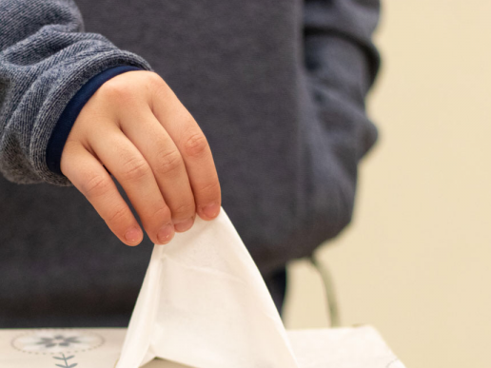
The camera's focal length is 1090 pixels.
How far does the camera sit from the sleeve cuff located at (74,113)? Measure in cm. 58.3 centimetres
